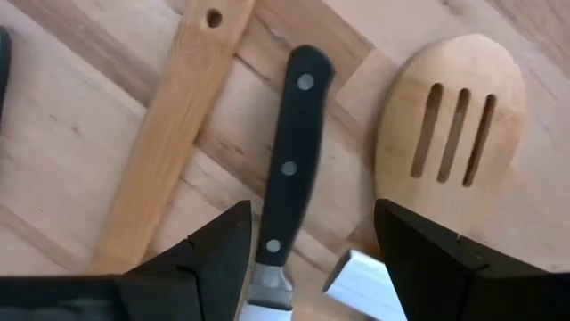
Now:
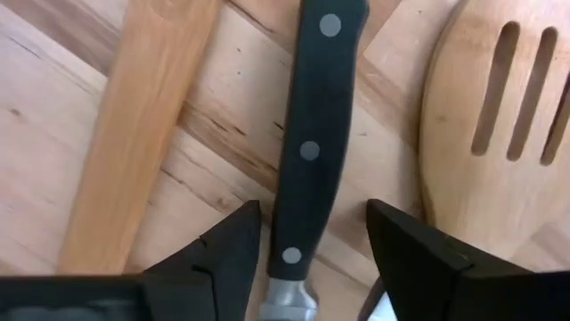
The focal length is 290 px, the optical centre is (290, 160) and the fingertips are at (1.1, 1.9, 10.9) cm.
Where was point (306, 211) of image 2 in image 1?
[284, 212]
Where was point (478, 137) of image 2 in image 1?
[415, 165]
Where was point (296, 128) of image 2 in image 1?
[279, 152]
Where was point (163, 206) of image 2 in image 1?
[177, 205]
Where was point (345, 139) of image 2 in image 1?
[315, 162]
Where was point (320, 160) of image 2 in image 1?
[296, 176]
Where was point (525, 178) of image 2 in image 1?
[452, 196]
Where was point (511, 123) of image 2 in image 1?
[439, 155]
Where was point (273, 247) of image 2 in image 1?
[260, 239]
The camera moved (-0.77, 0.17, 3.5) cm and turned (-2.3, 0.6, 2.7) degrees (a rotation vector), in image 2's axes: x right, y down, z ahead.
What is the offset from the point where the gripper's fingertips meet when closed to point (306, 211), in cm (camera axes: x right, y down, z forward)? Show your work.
Same point in image 1: (284, 212)
Lens distortion: small
With the camera's turn undone = (284, 212) rotated by (2.3, -0.6, -2.7) degrees = (283, 200)
Parallax in x = 283 − 306 = -23 px
Pixels from centre = 283 − 290 = -7 px
Depth = (focal length × move right − pixels from centre × move ahead) / parallax = (290 × (-0.77) − (-7) × 3.5) / (-23) = (-223.3 − (-24.5)) / (-23) = -198.8 / (-23) = 8.6 cm
Right of the camera = (x − centre x) × depth / focal length = (306 − 290) × 8.6 / 290 = 0.5 cm
Down from the camera = (y − centre y) × depth / focal length = (211 − 160) × 8.6 / 290 = 1.5 cm
From the fingertips = (right, down, depth) − fingertips = (0.5, 1.5, 8.6) − (1.1, 1.9, 10.9) = (-0.6, -0.4, -2.3) cm
Would closing now pinch that exact spot? maybe
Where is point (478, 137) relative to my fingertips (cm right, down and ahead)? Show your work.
Same point in image 1: (415, 165)
Lens distortion: small
With the camera's turn undone = (415, 165) rotated by (2.3, -0.6, -2.7) degrees = (411, 148)
Parallax in x = 411 − 478 = -67 px
Pixels from centre = 411 − 290 = 121 px
Depth = (focal length × move right − pixels from centre × move ahead) / parallax = (290 × (-0.77) − 121 × 3.5) / (-67) = (-223.3 − 423.5) / (-67) = -646.8 / (-67) = 9.7 cm
Right of the camera = (x − centre x) × depth / focal length = (478 − 290) × 9.7 / 290 = 6.3 cm
Down from the camera = (y − centre y) × depth / focal length = (137 − 160) × 9.7 / 290 = -0.8 cm
From the fingertips = (right, down, depth) − fingertips = (6.3, -0.8, 9.7) − (1.1, 1.9, 10.9) = (5.2, -2.7, -1.2) cm
Would closing now pinch that exact spot? no
